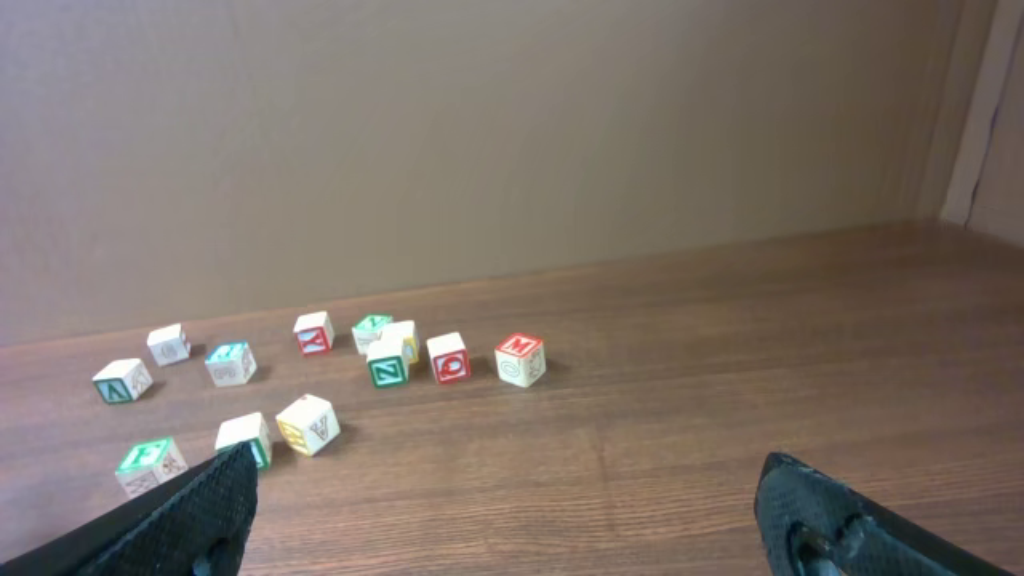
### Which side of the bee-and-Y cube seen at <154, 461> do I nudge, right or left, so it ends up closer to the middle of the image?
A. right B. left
B. left

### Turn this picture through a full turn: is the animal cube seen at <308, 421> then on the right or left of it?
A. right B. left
B. left

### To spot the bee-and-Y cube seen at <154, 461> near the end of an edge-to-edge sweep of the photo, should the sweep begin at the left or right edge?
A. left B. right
B. right

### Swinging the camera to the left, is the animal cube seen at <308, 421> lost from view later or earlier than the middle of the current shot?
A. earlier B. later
B. later

